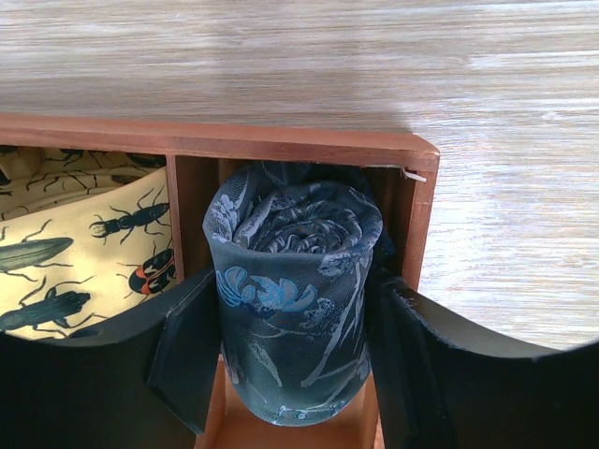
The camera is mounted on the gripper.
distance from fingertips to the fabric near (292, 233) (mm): 33
